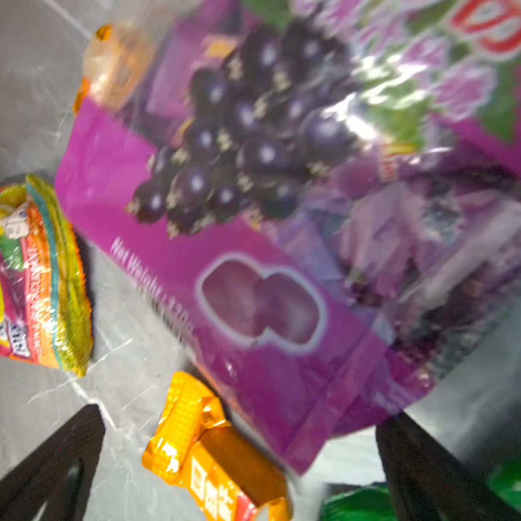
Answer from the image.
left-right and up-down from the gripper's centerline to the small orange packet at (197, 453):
left by 0.9 inches and down by 2.5 inches
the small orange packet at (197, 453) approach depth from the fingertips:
1.1 inches
